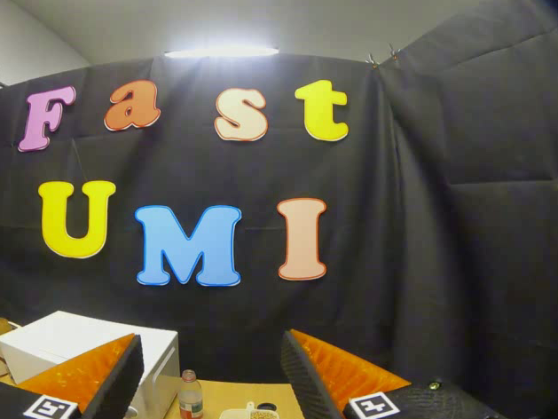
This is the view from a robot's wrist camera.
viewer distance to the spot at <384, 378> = 9.3 cm
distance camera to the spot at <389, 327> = 75.8 cm
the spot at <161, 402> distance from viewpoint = 48.6 cm
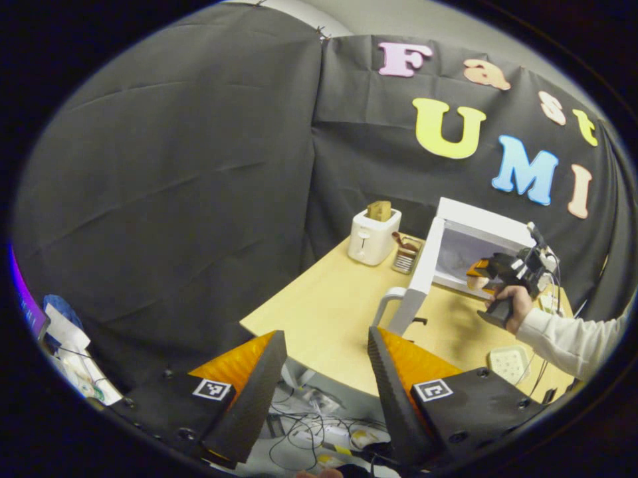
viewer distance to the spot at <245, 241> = 87.6 cm
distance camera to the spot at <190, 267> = 68.4 cm
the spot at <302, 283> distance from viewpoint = 64.5 cm
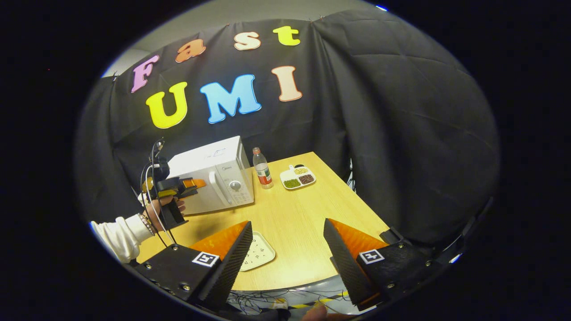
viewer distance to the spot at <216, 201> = 52.6 cm
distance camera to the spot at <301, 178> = 66.7 cm
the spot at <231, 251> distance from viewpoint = 8.0 cm
